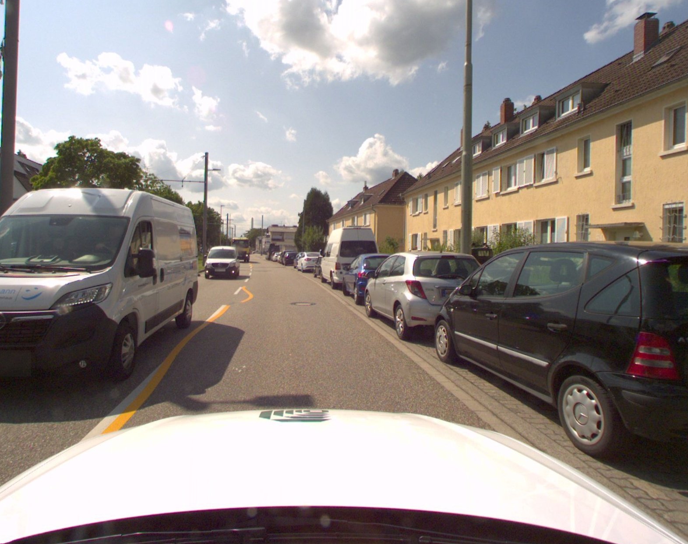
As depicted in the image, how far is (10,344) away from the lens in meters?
4.38

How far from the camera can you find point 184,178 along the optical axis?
35.6 m

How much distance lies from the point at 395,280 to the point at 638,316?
464cm

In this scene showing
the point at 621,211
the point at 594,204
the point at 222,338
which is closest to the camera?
the point at 222,338

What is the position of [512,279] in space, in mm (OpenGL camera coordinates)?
(1648, -69, -4553)

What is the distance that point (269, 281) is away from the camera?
20.5 meters

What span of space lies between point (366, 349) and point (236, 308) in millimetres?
5282

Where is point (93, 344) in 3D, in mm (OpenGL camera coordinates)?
(-2843, -809, -4497)

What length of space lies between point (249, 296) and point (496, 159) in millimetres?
15613

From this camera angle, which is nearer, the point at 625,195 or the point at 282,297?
the point at 282,297

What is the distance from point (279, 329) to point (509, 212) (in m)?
17.2

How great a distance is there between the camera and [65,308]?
4.60 m

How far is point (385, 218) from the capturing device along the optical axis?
4453 centimetres

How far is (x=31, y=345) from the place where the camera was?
4.40m

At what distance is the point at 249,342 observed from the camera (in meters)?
6.96

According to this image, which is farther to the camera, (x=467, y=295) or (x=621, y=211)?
(x=621, y=211)

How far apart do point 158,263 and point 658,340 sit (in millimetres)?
5249

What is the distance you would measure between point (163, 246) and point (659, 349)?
5.92m

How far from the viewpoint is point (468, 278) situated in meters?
5.50

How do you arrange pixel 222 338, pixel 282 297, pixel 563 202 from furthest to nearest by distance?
pixel 563 202, pixel 282 297, pixel 222 338

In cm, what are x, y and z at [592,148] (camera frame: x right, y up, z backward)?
(892, 448, -1672)

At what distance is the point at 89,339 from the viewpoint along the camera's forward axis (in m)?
4.53

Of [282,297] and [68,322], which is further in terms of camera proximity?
[282,297]
